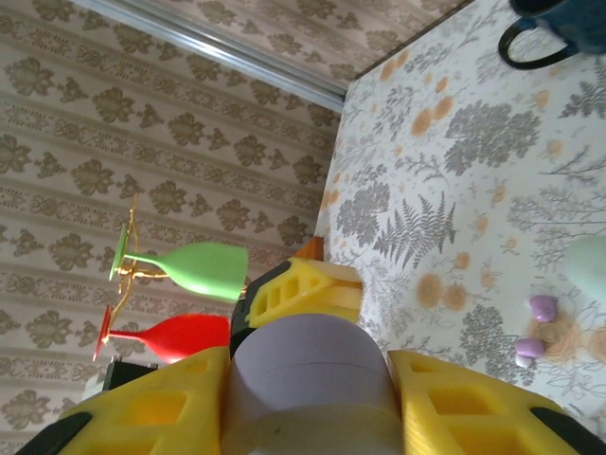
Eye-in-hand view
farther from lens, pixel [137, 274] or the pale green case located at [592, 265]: Pixel [137, 274].
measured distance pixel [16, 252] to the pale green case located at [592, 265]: 0.80 m.
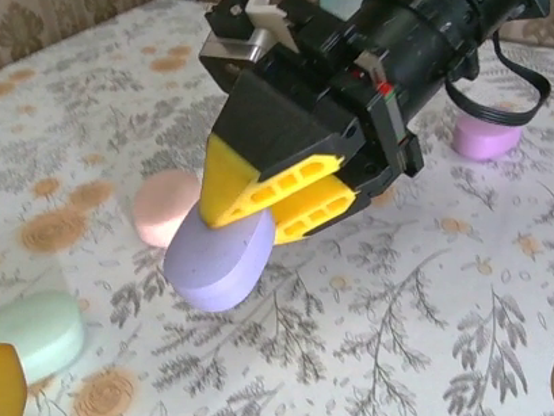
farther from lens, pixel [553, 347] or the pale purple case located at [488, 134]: The pale purple case located at [488, 134].
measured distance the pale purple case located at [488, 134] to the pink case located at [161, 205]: 0.25 m.
